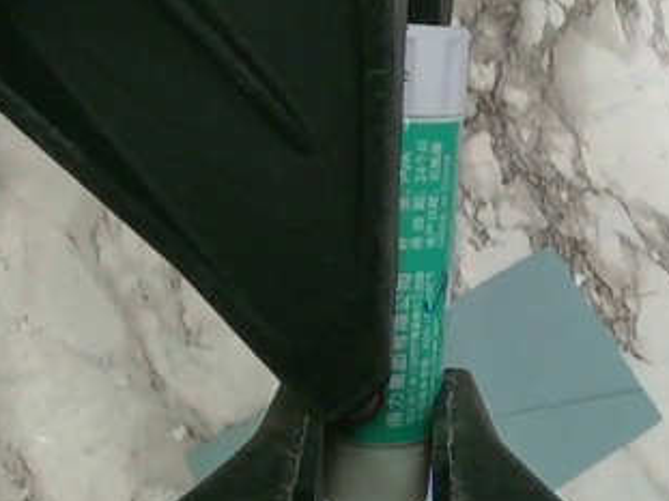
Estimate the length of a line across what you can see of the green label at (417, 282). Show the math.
Real size ≈ 4.7 cm
Edges: (390, 442), (446, 122)
Size in the image = sqrt((446 - 390)^2 + (442 - 122)^2) = 325 px
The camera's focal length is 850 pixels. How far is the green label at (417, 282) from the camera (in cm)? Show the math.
Depth = focal length * real size / size in the image = 850 * 4.7 / 325 = 12.3 cm
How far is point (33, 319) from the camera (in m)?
0.427
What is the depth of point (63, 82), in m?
0.105
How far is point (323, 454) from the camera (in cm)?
10.3
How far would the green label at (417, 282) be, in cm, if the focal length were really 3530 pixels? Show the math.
Depth = focal length * real size / size in the image = 3530 * 4.7 / 325 = 51.0 cm
